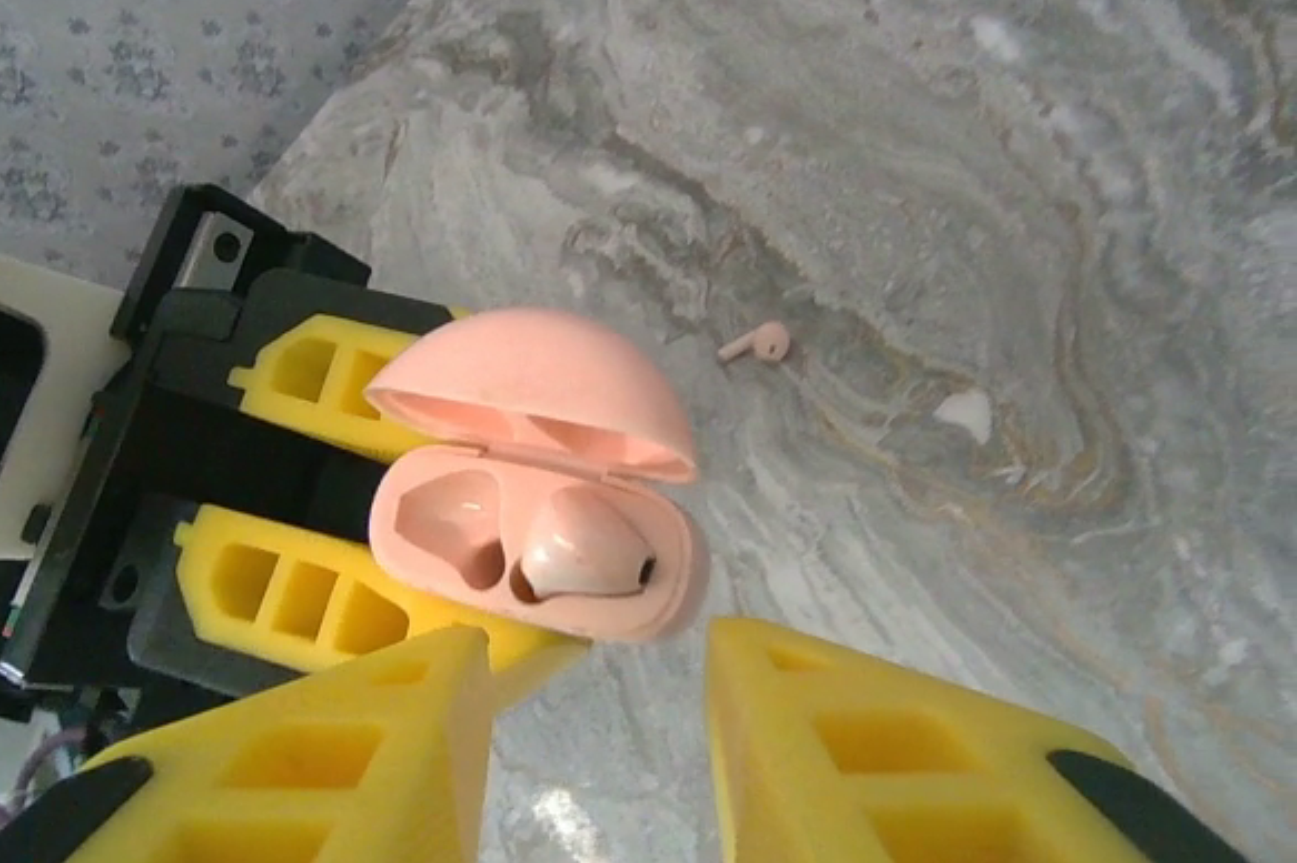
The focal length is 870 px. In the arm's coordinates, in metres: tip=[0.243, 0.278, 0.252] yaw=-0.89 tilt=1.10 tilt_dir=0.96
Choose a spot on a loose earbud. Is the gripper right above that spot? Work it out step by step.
Loose earbud: pixel (757, 341)
Spot straight below the gripper: (967, 817)
Error right in the picture ≈ -0.039 m
Error up in the picture ≈ 0.179 m
Picture right, in the arm's axes = (cos(yaw), sin(yaw)) = (cos(-0.89), sin(-0.89)) = (0.629, -0.777)
Picture up, in the arm's axes = (-sin(yaw), cos(yaw)) = (0.777, 0.629)
Move = error right × picture right + error up × picture up = -0.039 × (0.629, -0.777) + 0.179 × (0.777, 0.629) = (0.115, 0.143) m
New position = tip + move = (0.243, 0.278) + (0.115, 0.143) = (0.358, 0.421) m
Length of the move = √(0.115² + 0.143²) = 0.184 m
Lined up (within 0.02 m)? 0.184 ≥ 0.02, so no
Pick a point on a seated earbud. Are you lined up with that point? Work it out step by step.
Seated earbud: pixel (581, 552)
Spot straight below the gripper: (967, 817)
Error right in the picture ≈ -0.004 m
Error up in the picture ≈ 0.015 m
Picture right, in the arm's axes = (cos(yaw), sin(yaw)) = (cos(-0.89), sin(-0.89)) = (0.629, -0.777)
Picture up, in the arm's axes = (-sin(yaw), cos(yaw)) = (0.777, 0.629)
Move = error right × picture right + error up × picture up = -0.004 × (0.629, -0.777) + 0.015 × (0.777, 0.629) = (0.009, 0.013) m
New position = tip + move = (0.243, 0.278) + (0.009, 0.013) = (0.252, 0.291) m
Length of the move = √(0.009² + 0.013²) = 0.016 m
Lined up (within 0.02 m)? 0.016 < 0.02, so yes
